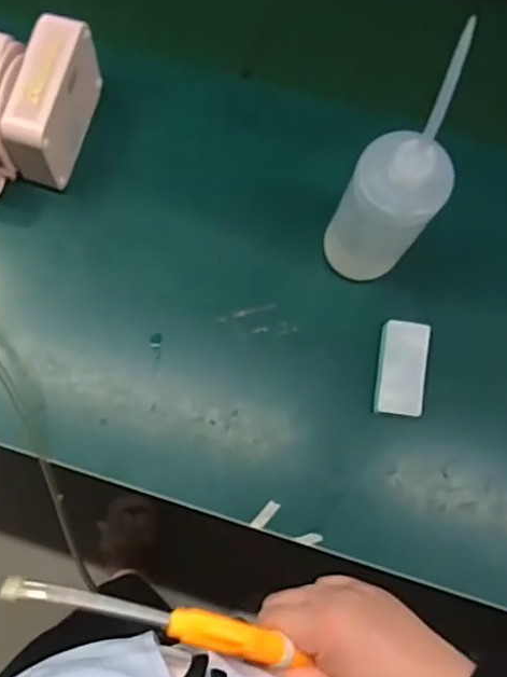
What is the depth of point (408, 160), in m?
0.490
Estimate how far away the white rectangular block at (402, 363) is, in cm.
62.4
